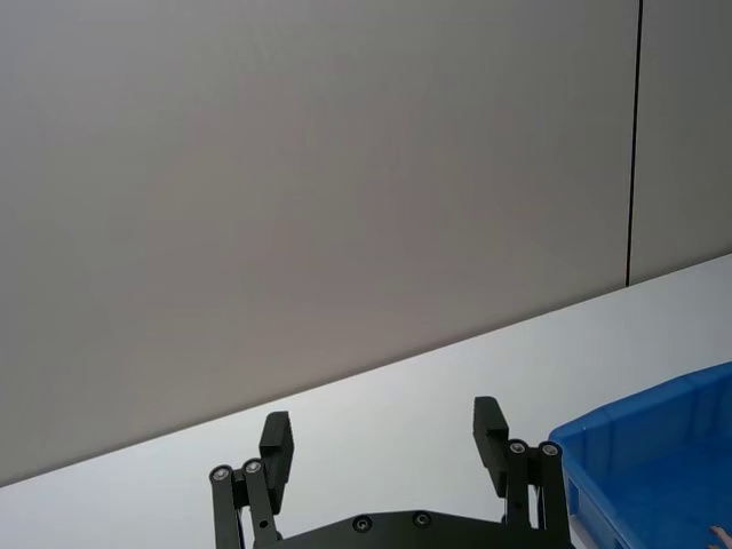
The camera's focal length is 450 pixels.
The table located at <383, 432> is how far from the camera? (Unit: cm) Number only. 46.0
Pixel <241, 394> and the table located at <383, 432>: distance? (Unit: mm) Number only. 180
